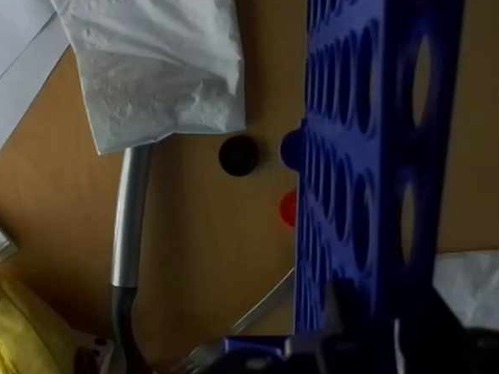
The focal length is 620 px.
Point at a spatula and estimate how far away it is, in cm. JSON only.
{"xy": [131, 224], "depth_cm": 47.8}
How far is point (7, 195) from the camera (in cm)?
50.9
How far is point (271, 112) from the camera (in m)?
0.467
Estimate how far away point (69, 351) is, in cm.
49.7
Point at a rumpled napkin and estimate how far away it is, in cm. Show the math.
Pixel: (157, 55)
Edge pixels: (72, 48), (236, 20)
Span in the image = √((236 − 72)² + (48 − 20)²) = 166 px
Actual span ≈ 12.4 cm
Distance from the camera = focal length × actual span ÷ span in the image = 620 × 12.4 ÷ 166 = 46.3 cm
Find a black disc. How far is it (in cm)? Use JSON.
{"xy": [239, 156], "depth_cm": 47.3}
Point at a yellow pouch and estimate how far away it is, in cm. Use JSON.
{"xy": [5, 354], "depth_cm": 48.1}
